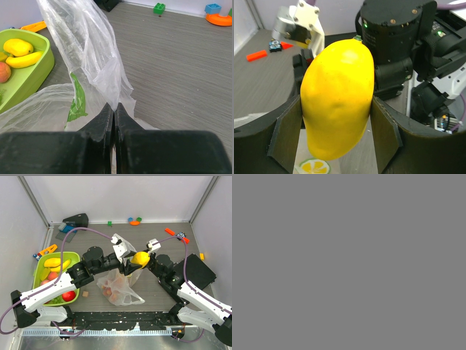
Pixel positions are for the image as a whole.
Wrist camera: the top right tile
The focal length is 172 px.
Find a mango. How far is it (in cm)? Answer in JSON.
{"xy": [337, 98], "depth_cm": 11.8}
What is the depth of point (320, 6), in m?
0.681
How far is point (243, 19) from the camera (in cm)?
77.1
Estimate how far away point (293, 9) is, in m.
0.160
